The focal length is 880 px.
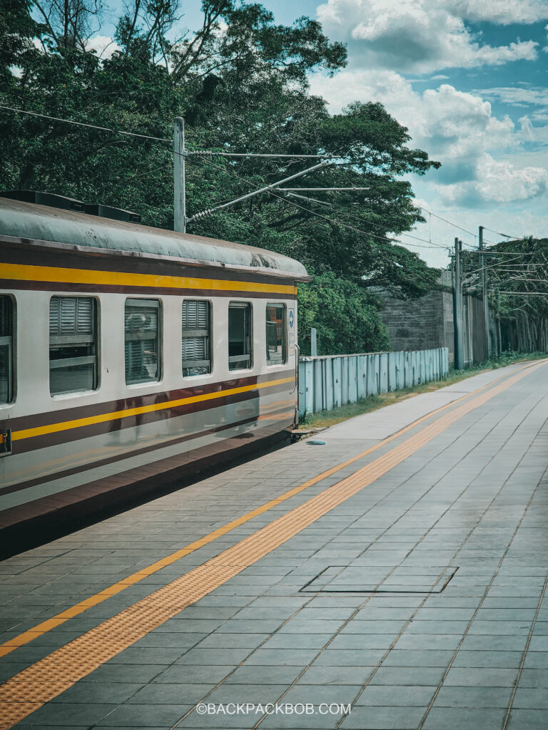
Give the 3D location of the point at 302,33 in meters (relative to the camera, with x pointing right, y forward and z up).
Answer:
(1.15, 34.91, 13.16)

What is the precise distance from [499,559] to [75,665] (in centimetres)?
340

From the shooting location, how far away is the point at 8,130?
1795 centimetres

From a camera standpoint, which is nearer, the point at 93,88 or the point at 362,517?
the point at 362,517

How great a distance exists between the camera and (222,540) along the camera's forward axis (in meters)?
7.59

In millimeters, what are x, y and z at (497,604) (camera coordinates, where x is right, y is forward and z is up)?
(1413, 5566, -1517)

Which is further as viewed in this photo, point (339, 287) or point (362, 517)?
point (339, 287)

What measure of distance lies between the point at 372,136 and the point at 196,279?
26.3 metres

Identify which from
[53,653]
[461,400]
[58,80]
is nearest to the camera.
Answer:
[53,653]

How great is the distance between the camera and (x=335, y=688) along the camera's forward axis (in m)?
4.31

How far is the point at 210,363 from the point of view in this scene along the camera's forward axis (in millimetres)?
10961

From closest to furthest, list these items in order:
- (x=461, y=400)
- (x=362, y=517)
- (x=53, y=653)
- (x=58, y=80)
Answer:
(x=53, y=653), (x=362, y=517), (x=58, y=80), (x=461, y=400)

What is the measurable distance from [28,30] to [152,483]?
1315cm

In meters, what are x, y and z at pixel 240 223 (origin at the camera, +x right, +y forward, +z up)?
(-0.94, 25.03, 4.02)

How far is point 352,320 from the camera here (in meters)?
32.2

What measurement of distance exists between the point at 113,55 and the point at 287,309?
32.1 feet

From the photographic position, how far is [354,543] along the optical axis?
734 centimetres

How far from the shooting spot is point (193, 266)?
10.3 meters

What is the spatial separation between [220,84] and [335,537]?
95.5 ft

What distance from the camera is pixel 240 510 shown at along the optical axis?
29.0 feet

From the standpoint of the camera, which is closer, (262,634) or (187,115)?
(262,634)

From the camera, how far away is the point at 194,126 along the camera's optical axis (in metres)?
31.4

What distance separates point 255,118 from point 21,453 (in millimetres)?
28187
